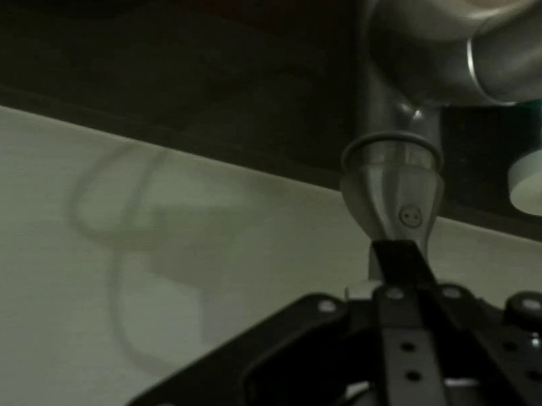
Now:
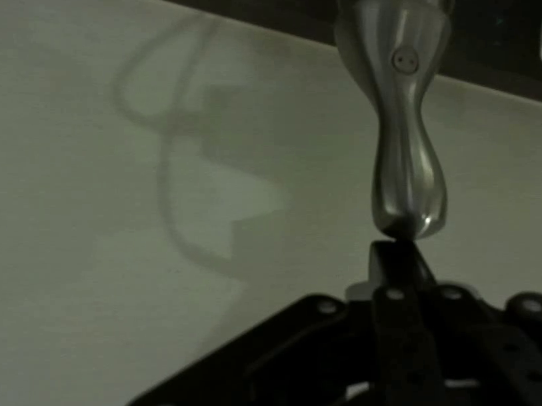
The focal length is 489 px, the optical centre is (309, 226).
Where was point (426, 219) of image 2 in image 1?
hidden
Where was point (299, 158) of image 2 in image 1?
[297, 290]
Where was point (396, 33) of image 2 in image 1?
[399, 193]
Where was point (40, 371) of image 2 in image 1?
out of view
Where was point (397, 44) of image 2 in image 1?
[401, 202]
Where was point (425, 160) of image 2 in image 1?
hidden
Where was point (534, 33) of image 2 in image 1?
[500, 177]
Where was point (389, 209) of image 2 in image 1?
hidden
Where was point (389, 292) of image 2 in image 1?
on the gripper
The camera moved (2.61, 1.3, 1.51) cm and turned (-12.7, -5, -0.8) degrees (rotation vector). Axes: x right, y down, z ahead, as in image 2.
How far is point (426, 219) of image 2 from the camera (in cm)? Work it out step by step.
In image 1: hidden, so can't triangulate
Estimated depth ~ 16.5 cm
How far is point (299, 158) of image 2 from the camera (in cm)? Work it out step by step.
In image 1: (297, 290)
Lens distortion: small
With the camera's turn undone = (297, 290) rotated by (12.7, 5, 0.8) degrees = (340, 181)
Disparity in x = 340 - 299 = 41 px
Pixels from centre = 340 - 309 = 31 px
Depth = (focal length * move right - pixels from centre * move ahead) / disparity = (489 * 2.61 - 31 * 1.51) / 41 = (1276.29 - 46.81) / 41 = 1229.48 / 41 = 30.0 cm
